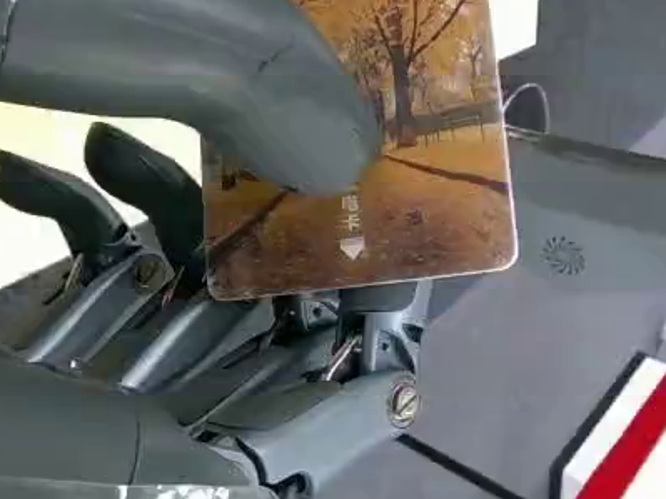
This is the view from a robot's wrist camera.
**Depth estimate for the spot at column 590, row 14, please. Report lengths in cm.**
240.2 centimeters

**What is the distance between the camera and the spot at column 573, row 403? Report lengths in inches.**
131.0 inches

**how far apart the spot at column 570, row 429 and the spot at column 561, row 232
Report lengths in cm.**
227.1 centimeters

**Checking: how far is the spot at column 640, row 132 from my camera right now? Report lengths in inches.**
118.5 inches

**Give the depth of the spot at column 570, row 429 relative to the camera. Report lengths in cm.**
338.8 centimeters

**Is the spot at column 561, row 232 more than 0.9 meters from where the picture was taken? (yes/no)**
yes

